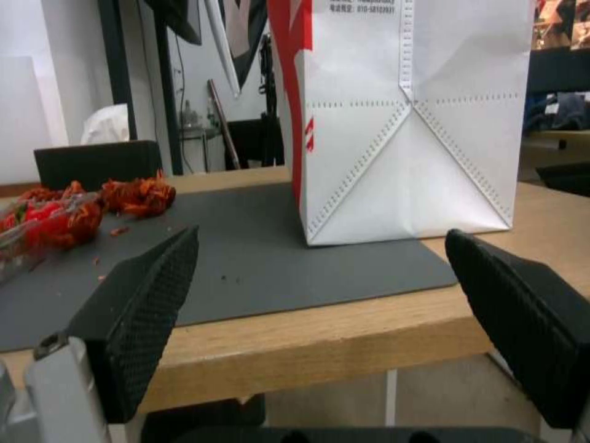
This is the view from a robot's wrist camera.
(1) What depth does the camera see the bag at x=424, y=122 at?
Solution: about 26.5 cm
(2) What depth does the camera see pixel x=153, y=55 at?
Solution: about 116.6 cm
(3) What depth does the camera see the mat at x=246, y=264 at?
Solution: about 26.4 cm
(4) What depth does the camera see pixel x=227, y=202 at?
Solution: about 48.2 cm
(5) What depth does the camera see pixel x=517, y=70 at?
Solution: about 25.5 cm
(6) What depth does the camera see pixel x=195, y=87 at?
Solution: about 270.3 cm
